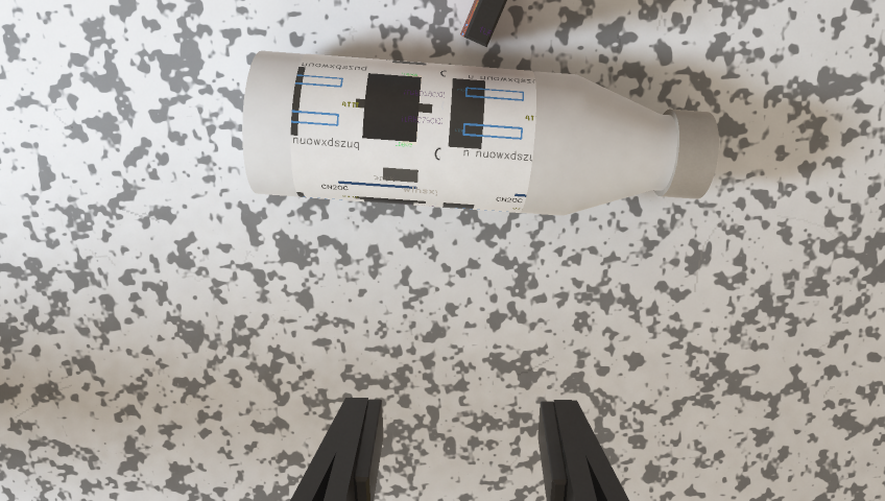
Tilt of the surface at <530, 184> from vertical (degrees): 66°
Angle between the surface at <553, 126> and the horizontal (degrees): 21°
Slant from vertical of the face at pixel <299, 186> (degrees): 44°
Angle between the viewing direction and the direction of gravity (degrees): 17°
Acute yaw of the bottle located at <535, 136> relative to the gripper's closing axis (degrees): 4°
